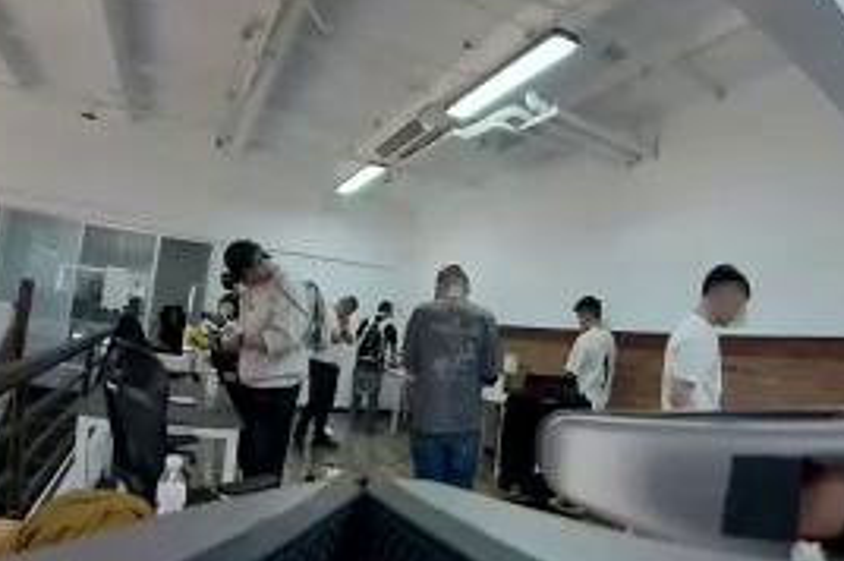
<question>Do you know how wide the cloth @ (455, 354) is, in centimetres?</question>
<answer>51.6</answer>
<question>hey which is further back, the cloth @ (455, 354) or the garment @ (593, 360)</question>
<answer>garment</answer>
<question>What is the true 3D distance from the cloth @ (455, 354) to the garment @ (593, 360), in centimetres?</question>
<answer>173.5</answer>
